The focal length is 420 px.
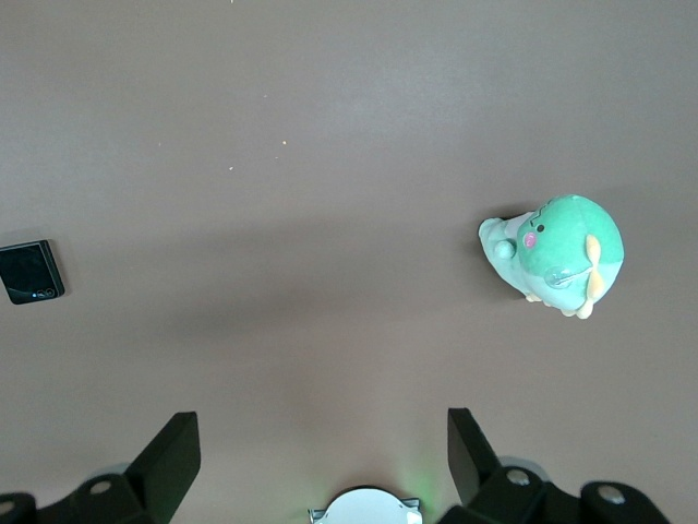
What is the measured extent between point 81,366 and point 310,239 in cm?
40.7

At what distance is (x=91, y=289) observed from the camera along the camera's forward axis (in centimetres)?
61.1

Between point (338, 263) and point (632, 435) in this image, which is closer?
point (338, 263)

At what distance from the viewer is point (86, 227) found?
0.587 metres

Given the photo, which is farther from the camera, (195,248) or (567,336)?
(567,336)

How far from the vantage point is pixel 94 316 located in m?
0.621

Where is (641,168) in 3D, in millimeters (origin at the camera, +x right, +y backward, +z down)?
(398, -573, -130)

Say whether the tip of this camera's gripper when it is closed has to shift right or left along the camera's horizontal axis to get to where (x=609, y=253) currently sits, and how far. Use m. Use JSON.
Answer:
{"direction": "right", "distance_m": 0.269}

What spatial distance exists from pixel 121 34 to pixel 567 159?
23.75 inches

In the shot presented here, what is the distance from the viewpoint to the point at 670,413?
67.0 centimetres

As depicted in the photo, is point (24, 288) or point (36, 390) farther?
point (36, 390)

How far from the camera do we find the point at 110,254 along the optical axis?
0.598 metres

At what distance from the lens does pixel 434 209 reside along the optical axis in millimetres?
586

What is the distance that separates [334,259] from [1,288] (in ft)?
1.594

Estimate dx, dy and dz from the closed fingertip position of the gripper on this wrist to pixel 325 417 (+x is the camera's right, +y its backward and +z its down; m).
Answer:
(-0.031, -0.504, 0.184)

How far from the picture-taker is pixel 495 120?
556 millimetres

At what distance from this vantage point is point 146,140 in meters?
0.559

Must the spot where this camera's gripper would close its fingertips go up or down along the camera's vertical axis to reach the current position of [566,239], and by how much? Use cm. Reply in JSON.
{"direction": "up", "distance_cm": 8.4}

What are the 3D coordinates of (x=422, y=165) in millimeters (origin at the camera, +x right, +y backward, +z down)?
(96, -571, -133)

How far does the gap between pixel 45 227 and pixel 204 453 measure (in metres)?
0.418

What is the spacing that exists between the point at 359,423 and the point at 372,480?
0.376 feet

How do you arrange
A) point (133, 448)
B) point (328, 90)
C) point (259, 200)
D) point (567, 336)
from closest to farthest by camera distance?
point (328, 90) → point (259, 200) → point (567, 336) → point (133, 448)

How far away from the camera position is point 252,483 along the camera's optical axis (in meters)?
0.699

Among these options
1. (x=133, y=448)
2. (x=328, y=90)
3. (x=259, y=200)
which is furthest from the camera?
(x=133, y=448)

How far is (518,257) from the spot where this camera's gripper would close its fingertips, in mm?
383

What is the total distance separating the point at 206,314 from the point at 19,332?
286mm

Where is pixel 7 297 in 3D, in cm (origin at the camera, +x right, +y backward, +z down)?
(-50.4, -61.2, 4.9)
